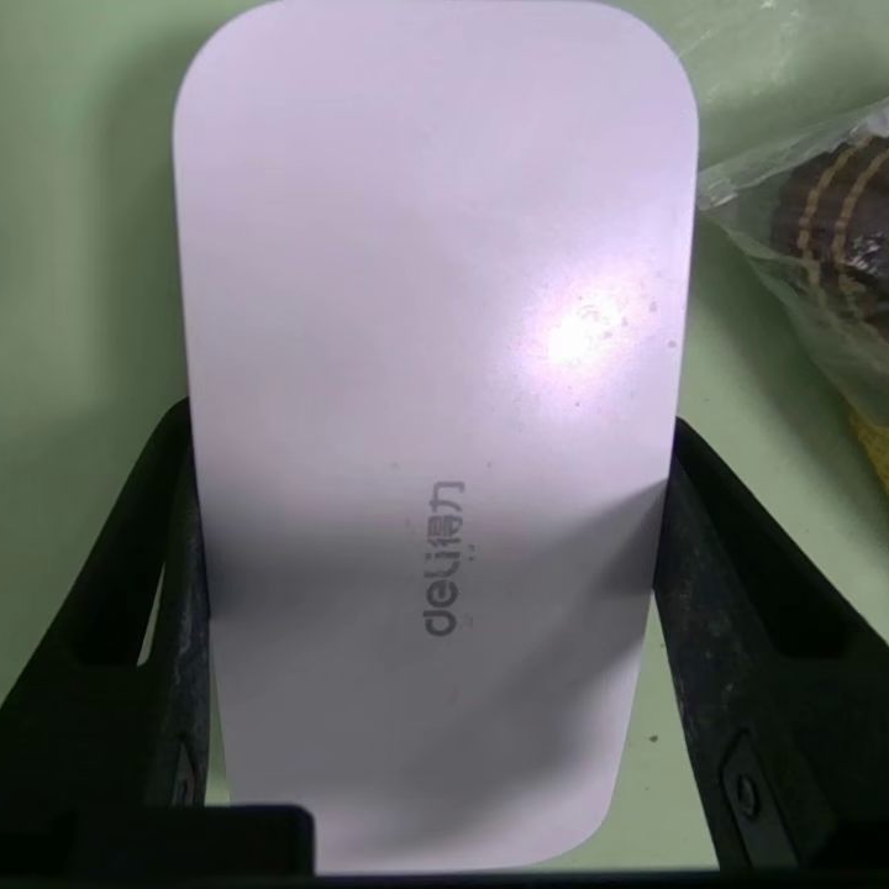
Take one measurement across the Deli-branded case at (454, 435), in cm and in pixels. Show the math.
True size ~ 6.2 cm
Edges: (193, 435), (672, 435)
Size in the image = 672 - 193 = 479 px
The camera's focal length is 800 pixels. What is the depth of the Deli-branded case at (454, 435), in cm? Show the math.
Distance = focal length * true size / size in the image = 800 * 6.2 / 479 = 10.4 cm
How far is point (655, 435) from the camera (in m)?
0.104
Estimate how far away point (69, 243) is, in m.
0.115
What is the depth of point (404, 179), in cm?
9.3
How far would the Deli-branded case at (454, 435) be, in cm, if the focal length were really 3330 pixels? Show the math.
Distance = focal length * true size / size in the image = 3330 * 6.2 / 479 = 43.1 cm
